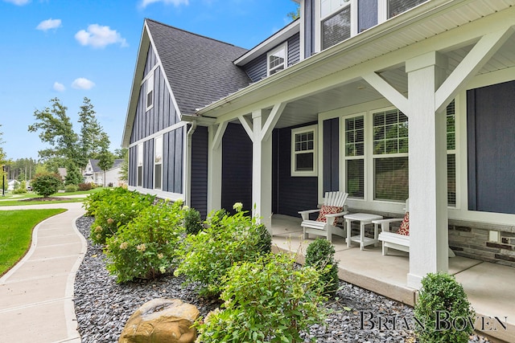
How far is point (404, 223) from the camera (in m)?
3.958
